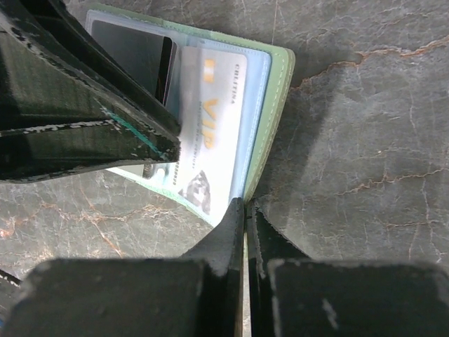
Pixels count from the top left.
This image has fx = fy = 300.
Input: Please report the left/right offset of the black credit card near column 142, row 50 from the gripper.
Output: left by 5.9 centimeters
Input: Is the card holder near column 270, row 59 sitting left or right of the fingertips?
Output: right
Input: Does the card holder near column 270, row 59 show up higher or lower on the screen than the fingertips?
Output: higher
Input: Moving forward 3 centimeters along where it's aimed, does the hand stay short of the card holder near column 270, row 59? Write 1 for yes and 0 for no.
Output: 1
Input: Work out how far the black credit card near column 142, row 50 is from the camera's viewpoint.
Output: approx. 17.2 centimeters
